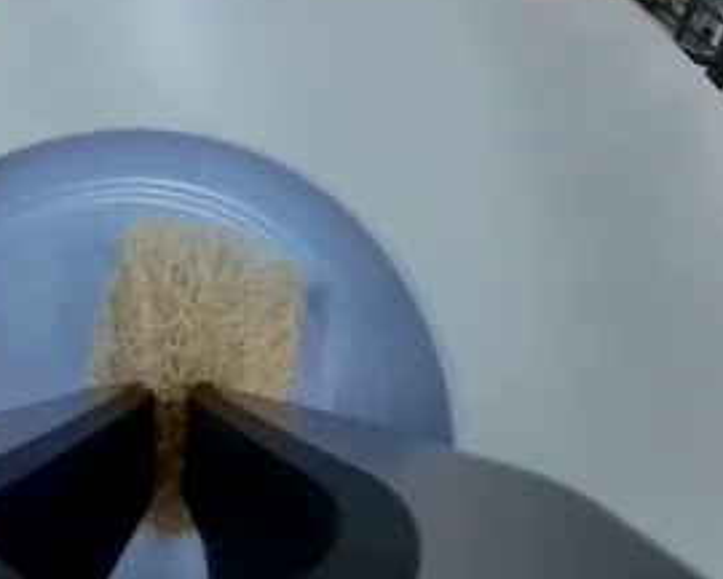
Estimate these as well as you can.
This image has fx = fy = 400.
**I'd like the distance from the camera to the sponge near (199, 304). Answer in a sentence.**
It's 112 mm away.

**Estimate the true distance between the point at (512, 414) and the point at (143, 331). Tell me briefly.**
Around 144 mm, point to point.

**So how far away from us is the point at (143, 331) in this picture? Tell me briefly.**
Roughly 103 mm from the viewpoint.

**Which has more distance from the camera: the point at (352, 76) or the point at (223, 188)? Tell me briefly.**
the point at (352, 76)

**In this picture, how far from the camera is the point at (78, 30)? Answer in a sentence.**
I'd say 274 mm.

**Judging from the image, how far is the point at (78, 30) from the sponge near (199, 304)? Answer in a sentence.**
My estimate is 372 mm.

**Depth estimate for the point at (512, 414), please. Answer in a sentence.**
The point at (512, 414) sits about 174 mm away.

